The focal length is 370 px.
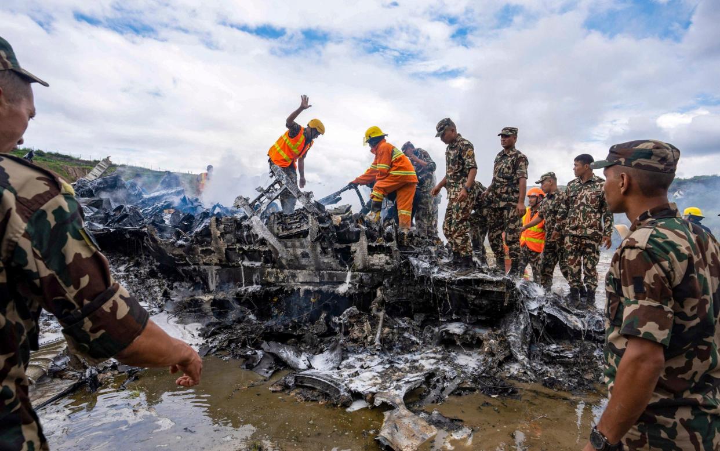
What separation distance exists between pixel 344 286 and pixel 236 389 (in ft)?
6.08

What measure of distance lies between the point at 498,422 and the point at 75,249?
2.98 metres

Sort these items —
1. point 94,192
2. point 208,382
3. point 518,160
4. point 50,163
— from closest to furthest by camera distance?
point 208,382, point 518,160, point 94,192, point 50,163

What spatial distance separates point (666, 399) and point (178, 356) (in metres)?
1.69

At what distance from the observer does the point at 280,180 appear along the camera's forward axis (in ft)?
22.2

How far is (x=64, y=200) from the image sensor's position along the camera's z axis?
97 cm

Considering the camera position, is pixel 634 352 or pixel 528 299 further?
pixel 528 299

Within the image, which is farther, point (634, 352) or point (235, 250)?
point (235, 250)

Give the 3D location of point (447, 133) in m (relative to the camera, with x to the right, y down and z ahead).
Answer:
(1.30, -1.38, 5.49)

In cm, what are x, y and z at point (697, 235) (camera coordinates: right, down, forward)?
(120, 4, 131)

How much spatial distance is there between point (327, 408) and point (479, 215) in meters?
3.99

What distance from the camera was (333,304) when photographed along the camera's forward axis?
16.6ft

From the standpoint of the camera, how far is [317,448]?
2.58m

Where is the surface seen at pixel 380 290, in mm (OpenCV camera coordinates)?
(260, 847, 4789)

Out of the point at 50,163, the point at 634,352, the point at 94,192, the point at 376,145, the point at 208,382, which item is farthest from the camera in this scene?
the point at 50,163

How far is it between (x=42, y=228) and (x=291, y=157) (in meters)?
6.68

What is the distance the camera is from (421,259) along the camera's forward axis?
4.89 meters

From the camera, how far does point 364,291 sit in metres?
4.86

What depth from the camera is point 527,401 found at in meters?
3.15

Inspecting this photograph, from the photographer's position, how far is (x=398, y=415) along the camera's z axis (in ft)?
9.21

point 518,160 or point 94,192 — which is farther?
point 94,192

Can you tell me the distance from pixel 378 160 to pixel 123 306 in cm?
560

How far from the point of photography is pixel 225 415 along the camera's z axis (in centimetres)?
307
